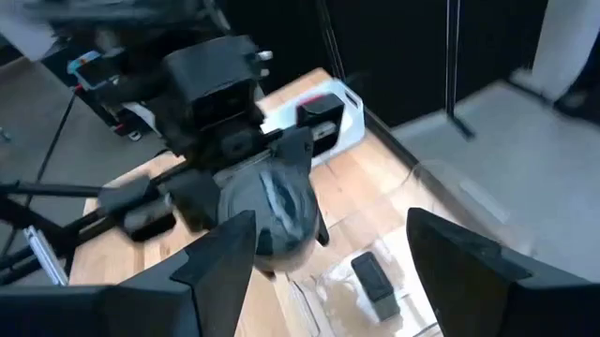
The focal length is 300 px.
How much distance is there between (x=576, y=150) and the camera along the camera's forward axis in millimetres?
1343

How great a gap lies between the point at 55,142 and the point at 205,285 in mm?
4286

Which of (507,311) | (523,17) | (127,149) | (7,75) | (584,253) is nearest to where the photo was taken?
(507,311)

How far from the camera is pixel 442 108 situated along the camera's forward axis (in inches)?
67.84

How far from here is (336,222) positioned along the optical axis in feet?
1.723

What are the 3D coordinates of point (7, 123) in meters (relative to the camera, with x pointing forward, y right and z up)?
(4.285, -4.213, 0.673)

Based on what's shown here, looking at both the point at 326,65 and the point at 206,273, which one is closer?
the point at 206,273

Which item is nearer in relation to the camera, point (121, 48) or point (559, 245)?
point (121, 48)

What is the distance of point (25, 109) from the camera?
14.475 feet

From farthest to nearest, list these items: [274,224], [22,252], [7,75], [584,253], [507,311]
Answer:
[7,75] → [584,253] → [22,252] → [274,224] → [507,311]

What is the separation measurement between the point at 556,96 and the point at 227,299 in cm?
203.3

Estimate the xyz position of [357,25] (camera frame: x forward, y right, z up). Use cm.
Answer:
(129.1, 23.9, 61.9)

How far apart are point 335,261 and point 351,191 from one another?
5.41 inches

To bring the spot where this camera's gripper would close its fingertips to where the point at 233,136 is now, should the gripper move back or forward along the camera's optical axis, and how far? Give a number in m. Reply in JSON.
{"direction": "forward", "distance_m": 0.101}

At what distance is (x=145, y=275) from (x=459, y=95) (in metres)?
1.926

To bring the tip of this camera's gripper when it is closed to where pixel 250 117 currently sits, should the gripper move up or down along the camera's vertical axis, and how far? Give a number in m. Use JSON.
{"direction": "up", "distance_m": 0.056}

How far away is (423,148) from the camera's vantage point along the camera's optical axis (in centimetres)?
163.6

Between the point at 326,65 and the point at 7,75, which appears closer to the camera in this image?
the point at 326,65

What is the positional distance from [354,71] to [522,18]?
90.0 centimetres

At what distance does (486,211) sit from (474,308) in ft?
1.122

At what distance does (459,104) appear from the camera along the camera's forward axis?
1.747 meters

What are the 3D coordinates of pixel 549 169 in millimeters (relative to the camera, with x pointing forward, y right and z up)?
(1327, 1100, 1)

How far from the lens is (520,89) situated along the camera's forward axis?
166.8cm

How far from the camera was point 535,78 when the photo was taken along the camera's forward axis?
168.4 centimetres

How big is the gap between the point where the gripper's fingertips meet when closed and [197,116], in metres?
0.118

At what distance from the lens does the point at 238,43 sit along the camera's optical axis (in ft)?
0.604

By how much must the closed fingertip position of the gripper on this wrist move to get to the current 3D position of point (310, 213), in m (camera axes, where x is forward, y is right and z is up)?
(0.021, -0.007, 0.000)
